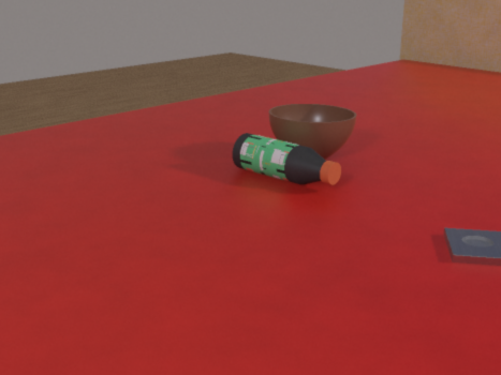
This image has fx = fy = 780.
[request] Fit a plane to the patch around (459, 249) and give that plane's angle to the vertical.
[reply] ~89 degrees.
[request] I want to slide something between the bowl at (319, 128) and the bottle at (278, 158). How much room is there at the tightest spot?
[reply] ~3.0 cm.
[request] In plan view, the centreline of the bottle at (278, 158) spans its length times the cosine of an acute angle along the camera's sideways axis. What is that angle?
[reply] ~41 degrees.
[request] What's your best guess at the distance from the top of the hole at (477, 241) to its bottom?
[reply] ~0.4 cm.
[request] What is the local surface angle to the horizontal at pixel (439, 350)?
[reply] ~0 degrees.
